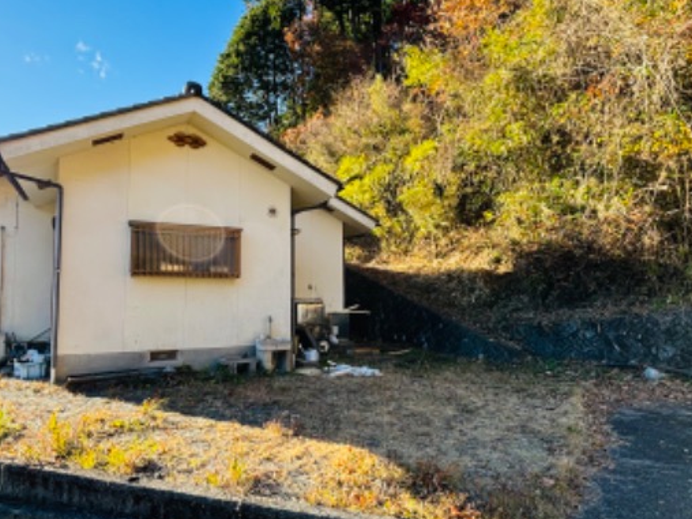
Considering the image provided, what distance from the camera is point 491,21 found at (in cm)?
1064

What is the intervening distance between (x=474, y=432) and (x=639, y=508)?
4.65ft

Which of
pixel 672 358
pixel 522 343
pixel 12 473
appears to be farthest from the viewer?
pixel 522 343

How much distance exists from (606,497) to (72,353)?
18.3 ft

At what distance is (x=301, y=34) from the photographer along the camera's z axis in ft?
61.3

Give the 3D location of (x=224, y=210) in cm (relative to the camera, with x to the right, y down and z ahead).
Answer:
(-182, -72, 651)

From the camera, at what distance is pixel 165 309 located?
19.6 feet

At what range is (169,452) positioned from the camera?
3.33 metres

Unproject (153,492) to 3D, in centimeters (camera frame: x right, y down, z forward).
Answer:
(-111, 134, 245)

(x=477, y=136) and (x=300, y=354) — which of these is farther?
(x=477, y=136)

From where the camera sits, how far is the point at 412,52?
12.4m

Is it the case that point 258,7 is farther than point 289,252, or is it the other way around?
point 258,7

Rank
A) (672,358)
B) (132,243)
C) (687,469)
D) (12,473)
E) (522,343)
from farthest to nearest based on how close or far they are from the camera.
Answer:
(522,343)
(672,358)
(132,243)
(687,469)
(12,473)

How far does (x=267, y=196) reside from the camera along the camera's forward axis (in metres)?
6.97

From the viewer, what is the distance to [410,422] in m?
4.52

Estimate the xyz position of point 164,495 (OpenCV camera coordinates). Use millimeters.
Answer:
(-1044, 1343, 2446)

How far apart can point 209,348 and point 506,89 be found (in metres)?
7.33

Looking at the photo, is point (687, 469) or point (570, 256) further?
point (570, 256)

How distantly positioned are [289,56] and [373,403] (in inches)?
704

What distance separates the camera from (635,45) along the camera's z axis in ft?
23.9

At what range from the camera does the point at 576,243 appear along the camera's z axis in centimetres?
854

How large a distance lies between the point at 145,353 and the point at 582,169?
7.78 metres

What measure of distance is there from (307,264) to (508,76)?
5309mm
